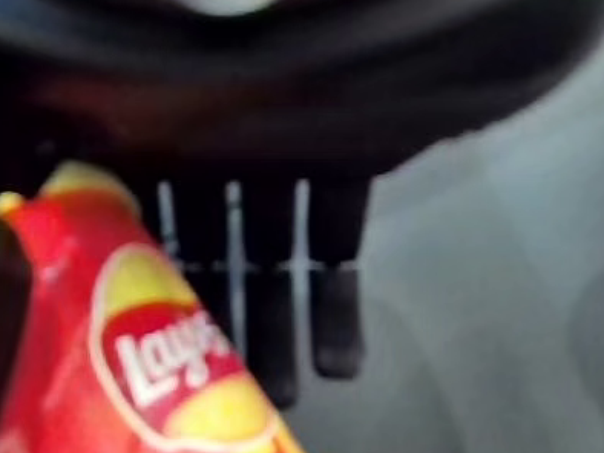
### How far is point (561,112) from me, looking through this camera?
23.3 cm

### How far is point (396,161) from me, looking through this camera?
7.6 cm

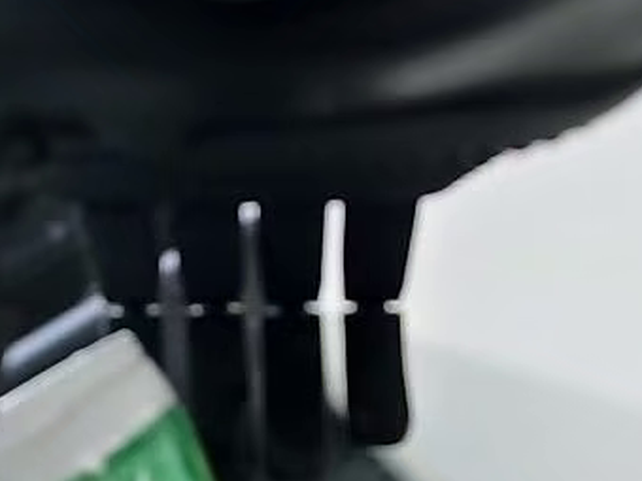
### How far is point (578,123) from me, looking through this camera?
6.6 cm

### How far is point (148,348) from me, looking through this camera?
12.0 cm

